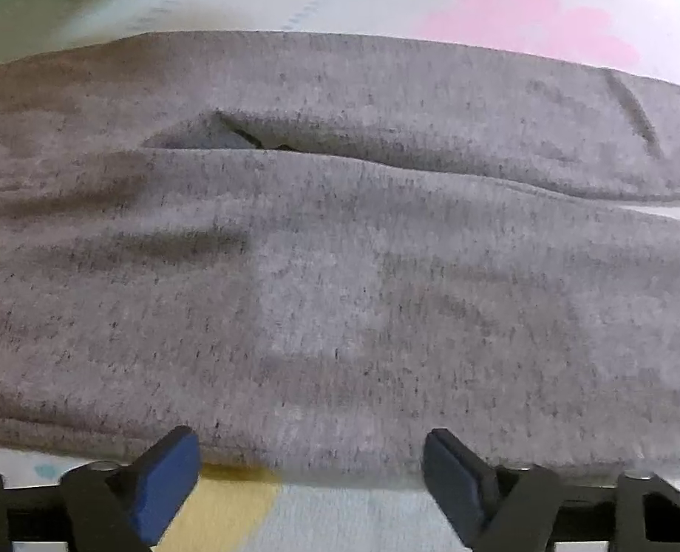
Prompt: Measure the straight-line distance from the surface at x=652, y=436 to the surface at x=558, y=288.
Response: 99 mm.

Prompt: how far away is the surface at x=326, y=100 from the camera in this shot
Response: 398 mm.

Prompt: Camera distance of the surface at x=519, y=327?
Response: 283 mm.

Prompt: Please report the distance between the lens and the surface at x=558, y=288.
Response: 298 mm.

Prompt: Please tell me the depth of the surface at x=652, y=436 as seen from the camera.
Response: 243 mm.

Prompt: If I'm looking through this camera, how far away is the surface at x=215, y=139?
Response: 330 mm.

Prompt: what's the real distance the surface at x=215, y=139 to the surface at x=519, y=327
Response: 211 mm.

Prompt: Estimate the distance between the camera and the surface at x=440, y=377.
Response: 263 mm.

